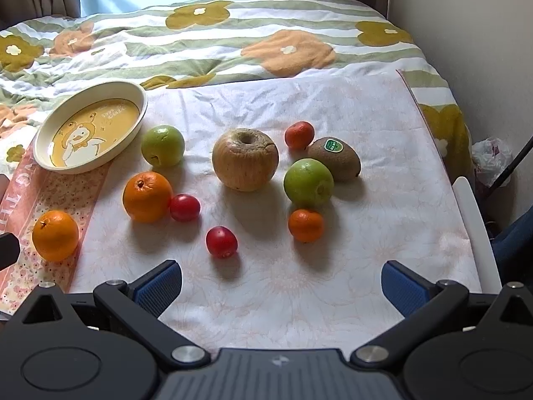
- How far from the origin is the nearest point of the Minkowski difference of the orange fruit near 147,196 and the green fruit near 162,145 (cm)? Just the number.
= 4
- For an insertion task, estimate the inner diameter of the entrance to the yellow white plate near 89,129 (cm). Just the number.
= 19
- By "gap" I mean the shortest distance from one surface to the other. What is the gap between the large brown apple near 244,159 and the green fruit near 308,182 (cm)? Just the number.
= 1
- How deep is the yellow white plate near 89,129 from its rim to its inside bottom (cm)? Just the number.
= 3
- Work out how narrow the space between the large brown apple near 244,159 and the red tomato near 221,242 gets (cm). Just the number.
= 5
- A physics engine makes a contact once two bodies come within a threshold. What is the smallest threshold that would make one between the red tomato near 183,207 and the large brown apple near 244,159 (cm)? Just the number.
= 3
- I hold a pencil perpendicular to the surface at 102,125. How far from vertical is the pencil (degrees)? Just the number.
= 0
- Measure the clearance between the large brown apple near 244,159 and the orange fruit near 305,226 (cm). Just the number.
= 4
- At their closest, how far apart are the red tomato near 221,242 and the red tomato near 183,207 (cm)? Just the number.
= 3
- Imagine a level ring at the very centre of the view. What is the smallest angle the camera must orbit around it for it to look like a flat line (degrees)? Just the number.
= 55
